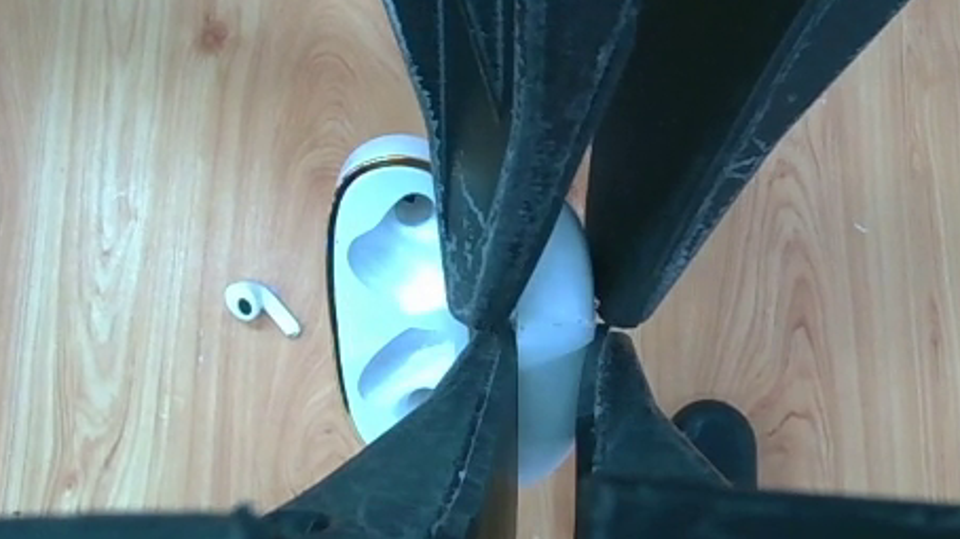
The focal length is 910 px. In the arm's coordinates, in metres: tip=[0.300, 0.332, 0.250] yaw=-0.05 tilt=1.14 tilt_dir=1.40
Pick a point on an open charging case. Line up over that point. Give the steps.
Open charging case: at (398, 299)
Spot straight below the gripper: (421, 425)
Offset right in the image ≈ -0.023 m
Offset up in the image ≈ 0.008 m
Image right, in the arm's axes = (cos(yaw), sin(yaw)) = (cos(-0.05), sin(-0.05)) = (0.999, -0.050)
Image up, in the arm's axes = (-sin(yaw), cos(yaw)) = (0.050, 0.999)
Move = offset right · image right + offset up · image up = -0.023 · (0.999, -0.050) + 0.008 · (0.050, 0.999) = (-0.023, 0.009) m
Goal = tip + move = (0.300, 0.332) + (-0.023, 0.009) = (0.277, 0.341) m
Distance to move = √((-0.023)² + 0.009²) = 0.025 m
Lined up to begin with (within 0.02 m)? 0.025 ≥ 0.02, so no
